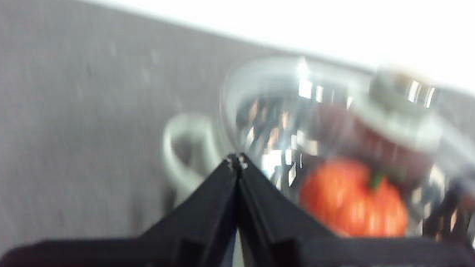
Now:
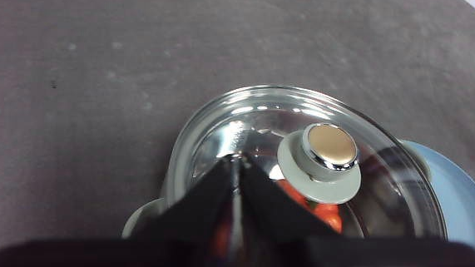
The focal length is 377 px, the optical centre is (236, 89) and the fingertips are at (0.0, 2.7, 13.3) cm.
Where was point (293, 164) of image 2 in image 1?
[367, 100]
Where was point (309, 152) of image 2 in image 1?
[388, 84]
